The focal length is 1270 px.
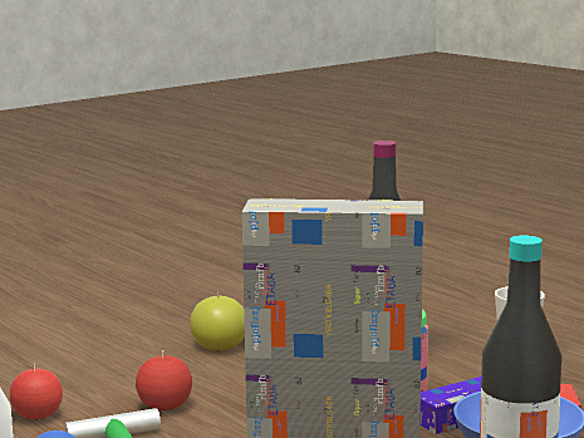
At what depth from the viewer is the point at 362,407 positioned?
1383 mm

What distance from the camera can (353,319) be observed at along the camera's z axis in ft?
4.453

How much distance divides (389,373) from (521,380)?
201mm

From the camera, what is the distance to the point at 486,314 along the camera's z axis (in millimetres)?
1903

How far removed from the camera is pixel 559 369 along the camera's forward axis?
1.220 meters

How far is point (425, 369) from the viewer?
155.3cm

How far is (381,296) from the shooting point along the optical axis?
4.421ft

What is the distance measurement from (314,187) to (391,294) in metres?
1.356

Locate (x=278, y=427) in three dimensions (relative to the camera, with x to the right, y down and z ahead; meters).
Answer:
(-0.015, 0.230, 1.399)

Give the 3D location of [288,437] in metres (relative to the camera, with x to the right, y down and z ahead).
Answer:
(-0.004, 0.242, 1.401)

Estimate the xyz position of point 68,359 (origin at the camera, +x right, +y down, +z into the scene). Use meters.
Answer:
(-0.309, 0.194, 1.740)

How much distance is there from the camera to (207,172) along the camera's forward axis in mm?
2844

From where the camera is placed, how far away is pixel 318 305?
1357mm

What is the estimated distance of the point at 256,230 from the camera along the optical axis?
1.343m

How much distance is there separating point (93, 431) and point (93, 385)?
0.595ft
